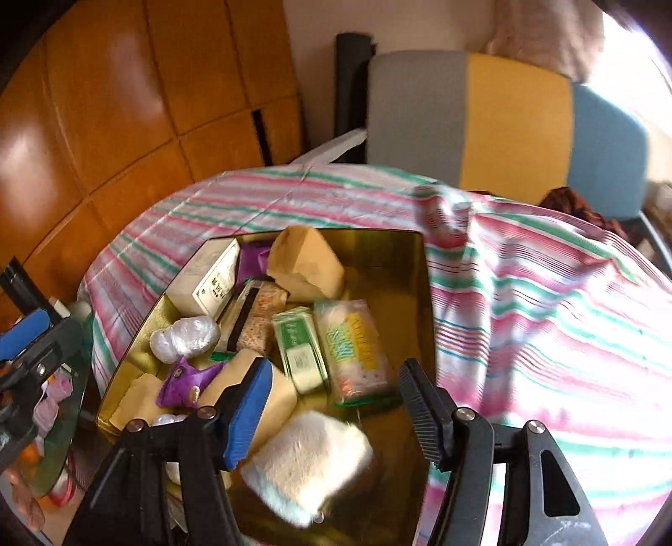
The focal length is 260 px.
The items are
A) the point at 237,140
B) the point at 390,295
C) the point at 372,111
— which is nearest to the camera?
the point at 390,295

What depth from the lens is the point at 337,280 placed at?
0.263m

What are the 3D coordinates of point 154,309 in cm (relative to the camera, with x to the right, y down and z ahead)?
(-19.6, 1.7, 23.1)

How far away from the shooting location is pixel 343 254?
0.944 ft

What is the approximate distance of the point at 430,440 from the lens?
7.1cm

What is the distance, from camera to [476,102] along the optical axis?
22.23 inches

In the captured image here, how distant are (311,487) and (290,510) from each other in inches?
0.79

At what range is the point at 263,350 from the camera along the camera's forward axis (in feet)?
0.701

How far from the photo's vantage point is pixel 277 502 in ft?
0.353

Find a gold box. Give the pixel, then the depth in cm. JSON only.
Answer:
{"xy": [390, 269], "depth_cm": 28.1}

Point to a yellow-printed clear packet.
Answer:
[357,356]

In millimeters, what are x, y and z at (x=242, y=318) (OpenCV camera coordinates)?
(-88, 24, 236)

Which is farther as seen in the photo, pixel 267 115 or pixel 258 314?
pixel 267 115

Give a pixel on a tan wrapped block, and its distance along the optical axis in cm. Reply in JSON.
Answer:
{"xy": [306, 269], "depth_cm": 22.3}

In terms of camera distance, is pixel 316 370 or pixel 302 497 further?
pixel 316 370

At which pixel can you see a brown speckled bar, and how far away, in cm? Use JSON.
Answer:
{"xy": [260, 323], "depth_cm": 23.4}

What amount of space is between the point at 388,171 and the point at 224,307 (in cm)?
36.8

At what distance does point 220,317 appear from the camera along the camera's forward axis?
27.7 centimetres

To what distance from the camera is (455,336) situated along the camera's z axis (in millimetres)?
214

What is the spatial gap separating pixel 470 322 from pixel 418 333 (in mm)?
51

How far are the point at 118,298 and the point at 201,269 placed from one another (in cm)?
25.0
